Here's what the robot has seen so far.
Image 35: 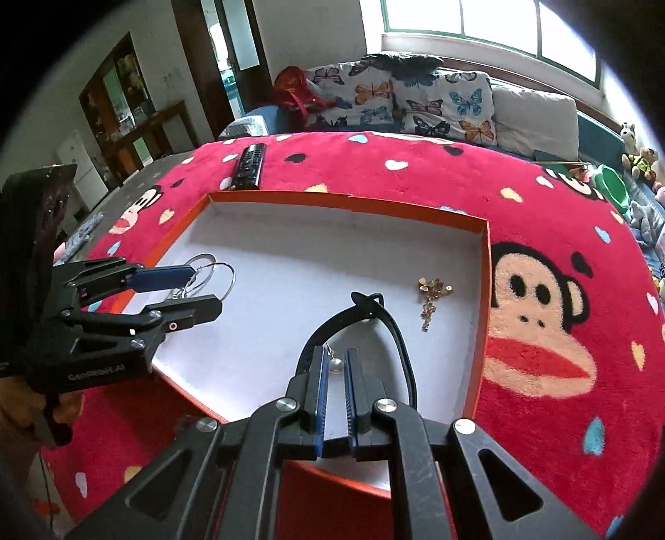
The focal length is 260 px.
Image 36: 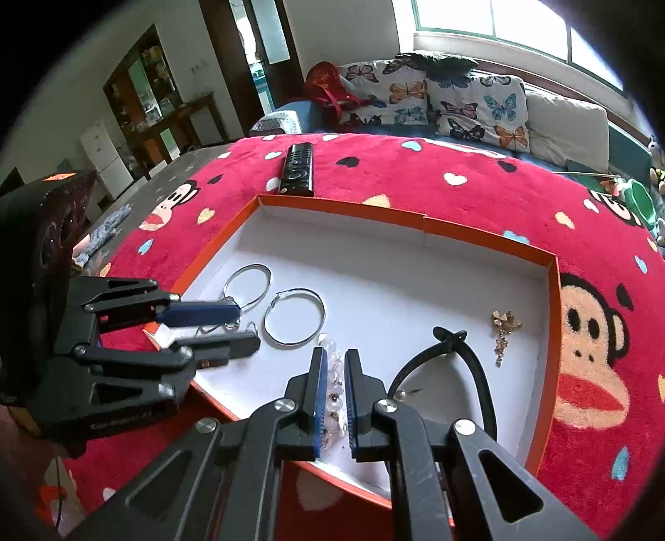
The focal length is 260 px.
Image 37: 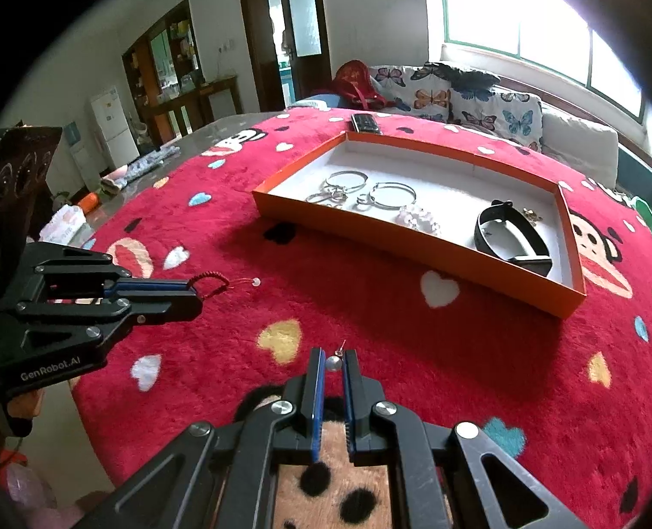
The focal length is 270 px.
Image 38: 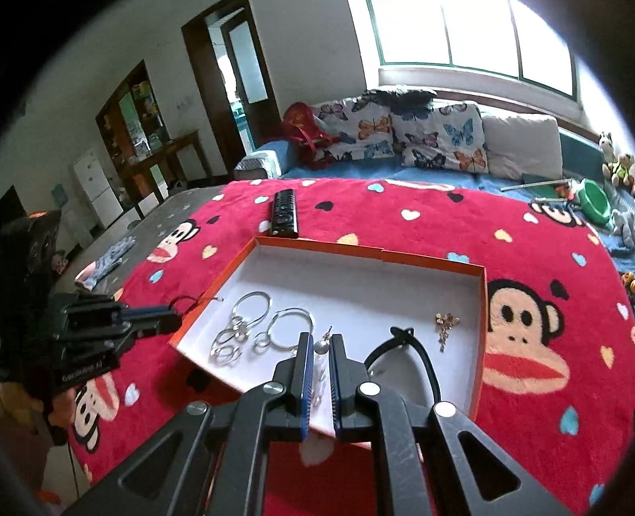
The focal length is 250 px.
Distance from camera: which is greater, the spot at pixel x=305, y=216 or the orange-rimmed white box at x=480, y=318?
spot at pixel x=305, y=216
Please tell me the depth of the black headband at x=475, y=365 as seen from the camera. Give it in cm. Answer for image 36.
12.6
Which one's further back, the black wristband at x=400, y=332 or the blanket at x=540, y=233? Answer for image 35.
blanket
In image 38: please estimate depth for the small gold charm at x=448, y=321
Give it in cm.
20.7
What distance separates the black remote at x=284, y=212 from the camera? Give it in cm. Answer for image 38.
40.2
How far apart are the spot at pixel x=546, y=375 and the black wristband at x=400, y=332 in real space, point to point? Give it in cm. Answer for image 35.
11.2
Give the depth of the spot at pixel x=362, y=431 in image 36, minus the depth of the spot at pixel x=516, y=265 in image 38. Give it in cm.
-16.7
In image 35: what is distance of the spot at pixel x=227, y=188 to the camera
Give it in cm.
31.8
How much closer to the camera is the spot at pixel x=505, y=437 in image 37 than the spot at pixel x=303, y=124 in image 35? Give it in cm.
118.0
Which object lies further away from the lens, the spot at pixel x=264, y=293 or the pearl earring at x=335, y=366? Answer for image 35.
spot at pixel x=264, y=293
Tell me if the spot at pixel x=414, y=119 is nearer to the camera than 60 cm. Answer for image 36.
No
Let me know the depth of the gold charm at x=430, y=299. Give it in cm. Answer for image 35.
16.6
